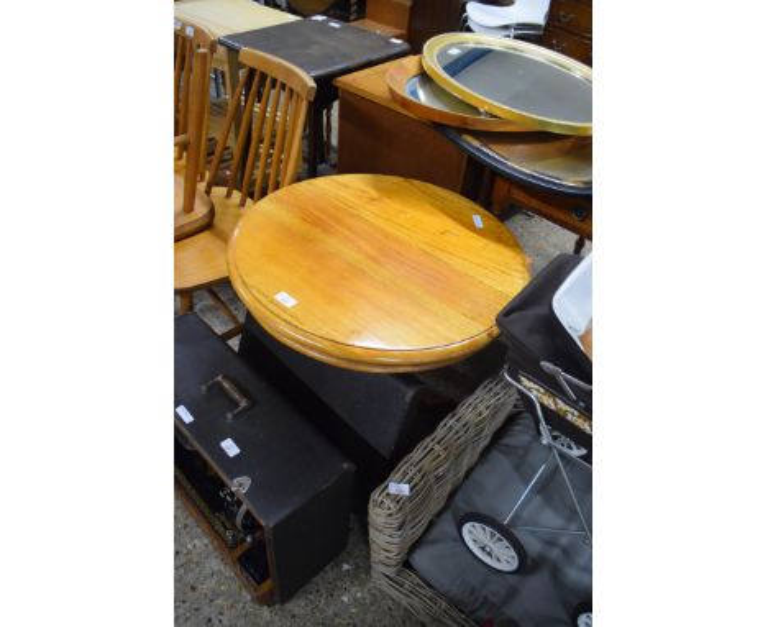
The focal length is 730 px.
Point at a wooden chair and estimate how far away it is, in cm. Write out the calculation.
Position in the image: (246, 166)
Edge pixels: (187, 311), (286, 64)
Span in the image = √((286 − 187)² + (311 − 64)²) = 266 px
Physical span ≈ 61.7 cm
Distance from the camera = focal length × physical span / span in the image = 730 × 61.7 / 266 = 169.3 cm
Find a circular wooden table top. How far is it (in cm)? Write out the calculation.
Position in the image: (376, 273)
Edge pixels: (228, 256), (521, 286)
Span in the image = √((521 − 228)² + (286 − 256)²) = 295 px
Physical span ≈ 50.9 cm
Distance from the camera = focal length × physical span / span in the image = 730 × 50.9 / 295 = 126.0 cm
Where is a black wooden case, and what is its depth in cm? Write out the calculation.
Position in the image: (253, 468)
Edge pixels: (178, 317), (309, 576)
Span in the image = √((309 − 178)² + (576 − 317)²) = 290 px
Physical span ≈ 53.5 cm
Distance from the camera = focal length × physical span / span in the image = 730 × 53.5 / 290 = 134.7 cm
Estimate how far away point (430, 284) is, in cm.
125.4
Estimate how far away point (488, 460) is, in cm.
157.2
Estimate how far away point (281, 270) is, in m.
1.239
